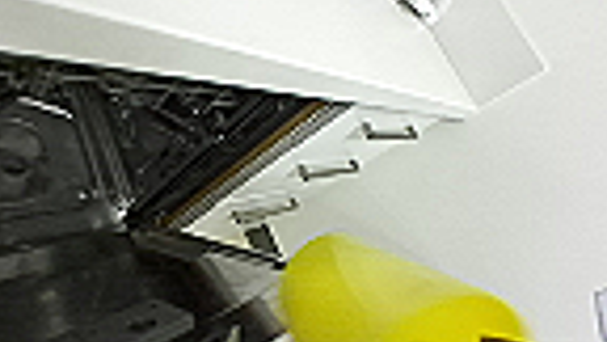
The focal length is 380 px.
**Question:** I want the one farther from the camera, pixel column 427, row 162 or pixel column 263, row 116. Use a full sentence.
**Answer:** Of the pair pixel column 427, row 162 and pixel column 263, row 116, the one farther out is pixel column 427, row 162.

**Question:** What's the depth of pixel column 204, row 40 in this frame? Use a full sentence.
**Answer:** Pixel column 204, row 40 appears at a camera distance of 10.7 inches.

**Question:** Checking: how far is pixel column 461, row 171 from my camera right now? Use a full sentence.
**Answer:** By my estimate, pixel column 461, row 171 is 43.2 inches from the camera.

**Question:** What distance separates pixel column 461, row 171 from pixel column 204, row 40? Use a full sentence.
**Answer:** The segment joining pixel column 461, row 171 and pixel column 204, row 40 has a length of 38.6 inches.

**Question:** Camera distance of pixel column 461, row 73? Use a full sentence.
**Answer:** The camera's distance to pixel column 461, row 73 comes out to 43.9 inches.

**Question:** Estimate depth: pixel column 238, row 209. Use a full sentence.
**Answer:** From where the picture was taken, pixel column 238, row 209 is about 38.9 inches away.

**Question:** If you stretched a string from pixel column 238, row 209 straight to pixel column 461, row 73, how long would it be? Use a full sentence.
**Answer:** Pixel column 461, row 73 lies at a distance from pixel column 238, row 209 of about 29.1 inches.

**Question:** Is pixel column 512, row 27 more than 90 inches from where the picture was taken? Answer yes or no.
**Answer:** No

